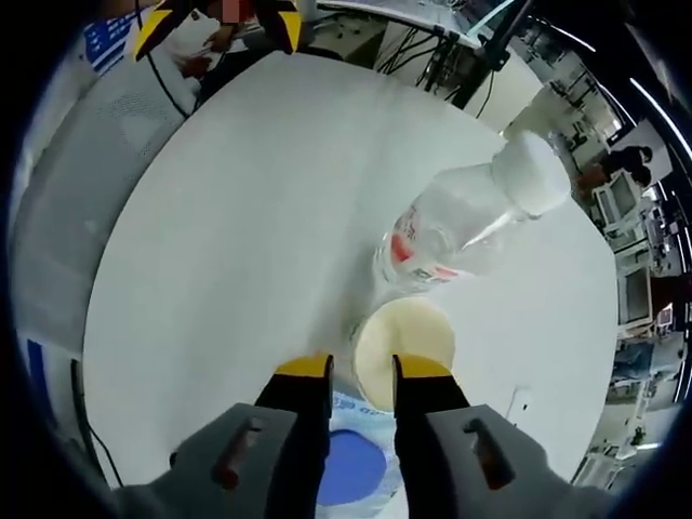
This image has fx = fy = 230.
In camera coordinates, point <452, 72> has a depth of 163.9 cm.
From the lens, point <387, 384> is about 11.6 cm away.
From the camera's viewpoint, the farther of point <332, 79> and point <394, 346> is point <332, 79>.
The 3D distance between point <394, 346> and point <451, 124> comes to 36.0 cm.
